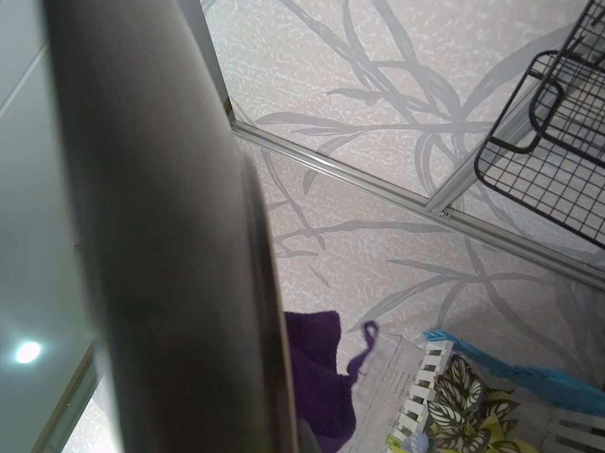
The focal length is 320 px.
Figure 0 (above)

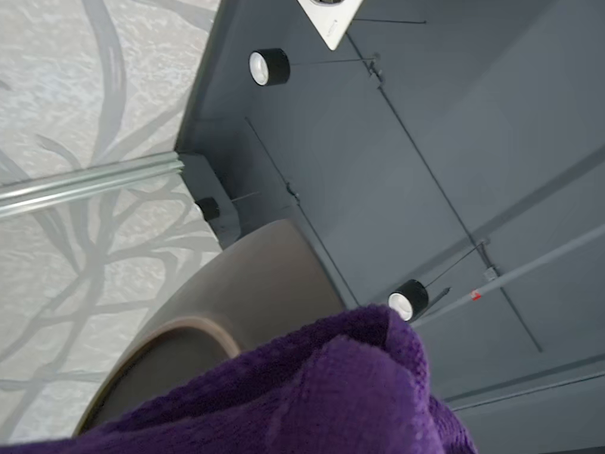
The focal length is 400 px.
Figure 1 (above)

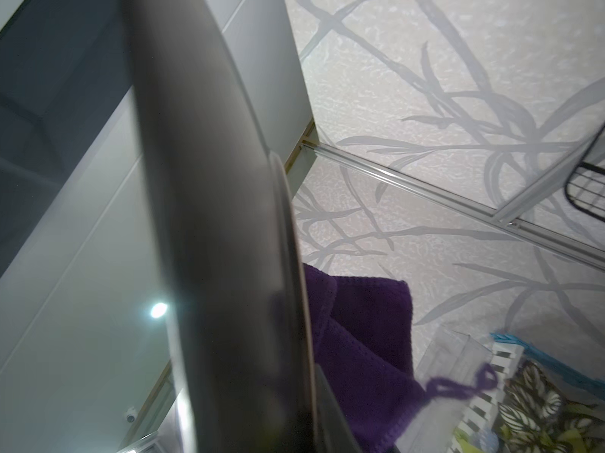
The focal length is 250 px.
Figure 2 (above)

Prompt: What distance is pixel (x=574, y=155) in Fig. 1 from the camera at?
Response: The camera is 74.9 inches from pixel (x=574, y=155) in Fig. 1.

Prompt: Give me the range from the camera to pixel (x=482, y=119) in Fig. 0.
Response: 22.2 inches or so.

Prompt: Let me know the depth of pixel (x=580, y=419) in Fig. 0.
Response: The camera is 25.1 inches from pixel (x=580, y=419) in Fig. 0.

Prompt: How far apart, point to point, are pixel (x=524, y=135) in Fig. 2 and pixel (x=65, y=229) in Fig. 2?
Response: Around 71.2 inches, point to point.

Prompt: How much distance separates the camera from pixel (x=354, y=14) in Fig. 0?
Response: Estimated at 19.7 inches.

